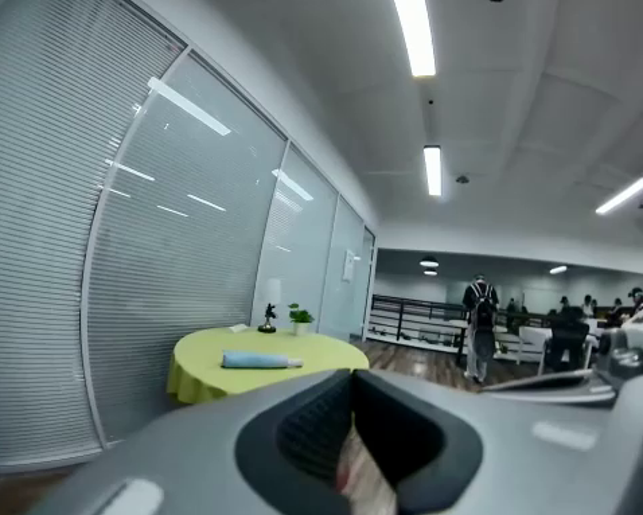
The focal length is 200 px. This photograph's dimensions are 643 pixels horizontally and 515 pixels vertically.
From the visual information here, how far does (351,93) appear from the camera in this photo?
230.5 cm

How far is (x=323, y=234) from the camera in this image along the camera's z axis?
2.457 meters

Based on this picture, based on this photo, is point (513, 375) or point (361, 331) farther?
point (361, 331)

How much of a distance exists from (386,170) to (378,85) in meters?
1.804

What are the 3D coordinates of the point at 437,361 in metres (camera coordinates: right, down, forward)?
(2.031, 1.840, 2.969)

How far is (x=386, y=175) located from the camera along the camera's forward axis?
3.826 m

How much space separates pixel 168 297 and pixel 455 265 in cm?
518.3

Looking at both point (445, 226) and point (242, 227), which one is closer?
point (242, 227)

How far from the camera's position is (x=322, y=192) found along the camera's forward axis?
237.1 cm

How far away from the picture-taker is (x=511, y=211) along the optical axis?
313.9 cm

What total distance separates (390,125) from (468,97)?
3.873 feet

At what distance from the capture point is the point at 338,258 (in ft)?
9.381

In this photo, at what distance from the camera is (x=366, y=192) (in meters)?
3.688

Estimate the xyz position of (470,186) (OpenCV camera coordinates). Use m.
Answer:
(3.059, -1.551, 3.482)

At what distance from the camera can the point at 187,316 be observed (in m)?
1.117

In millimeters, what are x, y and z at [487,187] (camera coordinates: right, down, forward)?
(3412, -1531, 3323)

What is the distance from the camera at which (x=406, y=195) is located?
14.229ft

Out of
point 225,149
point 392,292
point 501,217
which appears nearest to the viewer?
point 225,149

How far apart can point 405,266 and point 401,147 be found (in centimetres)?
281.4

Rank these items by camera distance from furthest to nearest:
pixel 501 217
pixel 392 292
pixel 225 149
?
pixel 392 292 > pixel 501 217 > pixel 225 149

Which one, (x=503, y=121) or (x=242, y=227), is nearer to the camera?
(x=242, y=227)

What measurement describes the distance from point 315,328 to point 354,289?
1.322 meters

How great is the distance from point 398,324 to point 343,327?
1.701 metres
